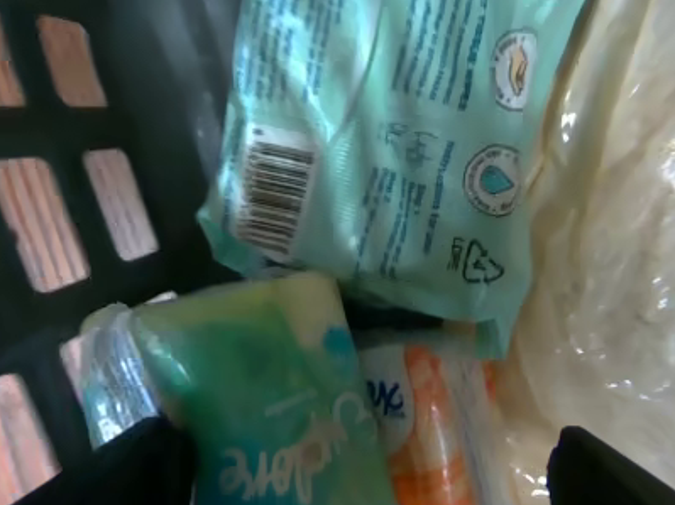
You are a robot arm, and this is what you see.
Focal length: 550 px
real distance the teal soft packet located at (276, 409) to the orange packet located at (435, 443) (centimetres): 3.9
distance camera to the teal soft packet located at (276, 409) (centimetres): 9.8
distance from camera to the orange packet located at (435, 443) (centimetres): 11.6
shallower of point (151, 149) and point (16, 421): point (16, 421)
3D dist point (151, 149) to the mint-green pouch located at (395, 122) (centimetres): 6.6
